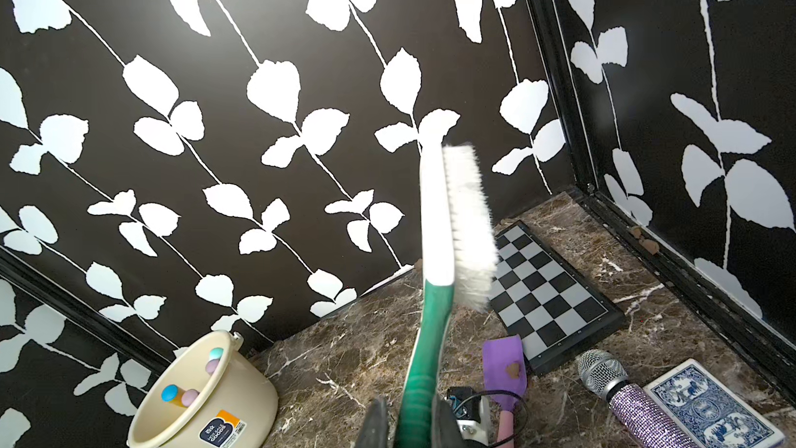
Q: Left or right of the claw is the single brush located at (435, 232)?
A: Right, no doubt.
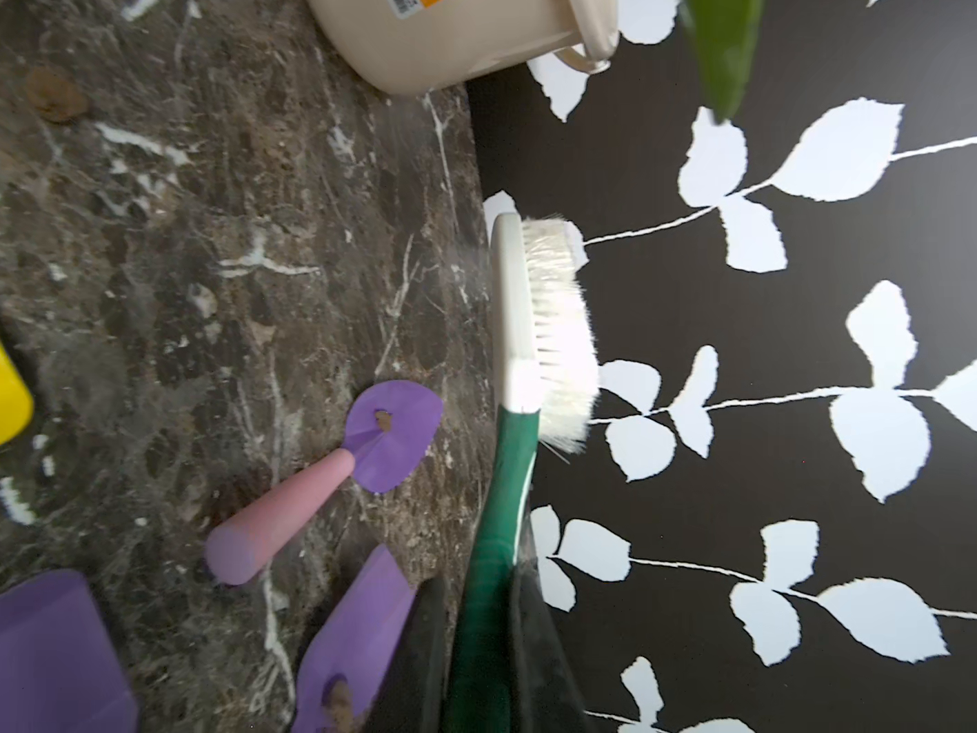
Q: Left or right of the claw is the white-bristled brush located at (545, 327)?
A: Right, no doubt.
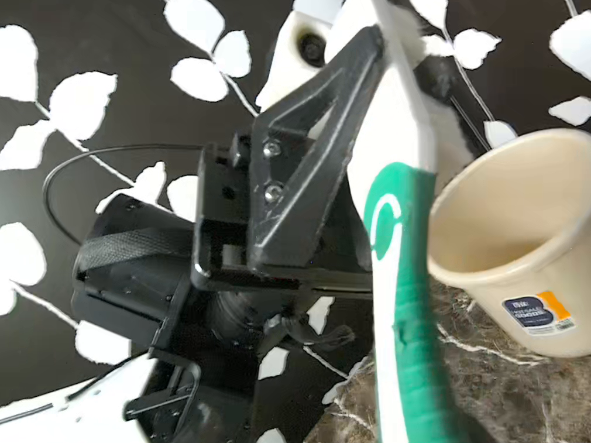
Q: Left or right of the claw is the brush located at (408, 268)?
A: Right, no doubt.
